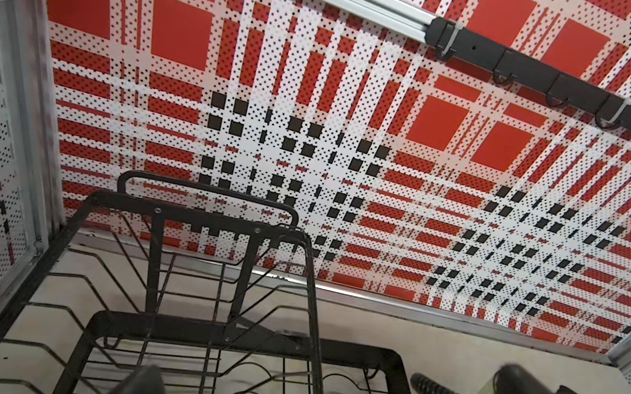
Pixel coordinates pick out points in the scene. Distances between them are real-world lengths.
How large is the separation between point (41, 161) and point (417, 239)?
60.9 cm

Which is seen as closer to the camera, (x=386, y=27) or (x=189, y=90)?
(x=386, y=27)

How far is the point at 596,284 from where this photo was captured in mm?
706

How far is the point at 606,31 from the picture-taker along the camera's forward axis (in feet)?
1.39

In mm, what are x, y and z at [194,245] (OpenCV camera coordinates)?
(-221, 82, 650)

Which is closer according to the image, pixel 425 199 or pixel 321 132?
pixel 321 132

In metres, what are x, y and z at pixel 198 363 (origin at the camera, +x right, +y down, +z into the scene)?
(-0.154, 0.206, 0.472)

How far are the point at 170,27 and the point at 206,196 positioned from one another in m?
0.25

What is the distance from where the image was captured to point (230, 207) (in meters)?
0.60

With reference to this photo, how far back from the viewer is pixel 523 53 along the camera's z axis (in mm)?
405

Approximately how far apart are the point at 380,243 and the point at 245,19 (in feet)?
1.40

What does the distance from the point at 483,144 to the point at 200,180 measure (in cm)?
44.8

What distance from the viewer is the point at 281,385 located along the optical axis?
483 millimetres

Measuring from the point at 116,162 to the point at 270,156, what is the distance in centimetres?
23.4

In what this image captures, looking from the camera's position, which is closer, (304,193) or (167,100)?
(167,100)

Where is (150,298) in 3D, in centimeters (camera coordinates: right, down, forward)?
(-18.9, 10.9, 41.0)

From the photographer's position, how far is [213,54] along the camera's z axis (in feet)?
1.47

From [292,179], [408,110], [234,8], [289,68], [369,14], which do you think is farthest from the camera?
[292,179]

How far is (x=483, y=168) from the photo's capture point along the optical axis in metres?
0.56

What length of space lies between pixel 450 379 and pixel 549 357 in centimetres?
28.0

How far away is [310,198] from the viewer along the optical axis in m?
0.59

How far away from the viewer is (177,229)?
2.056 feet

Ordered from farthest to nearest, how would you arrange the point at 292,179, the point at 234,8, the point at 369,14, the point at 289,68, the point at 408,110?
1. the point at 292,179
2. the point at 408,110
3. the point at 289,68
4. the point at 234,8
5. the point at 369,14
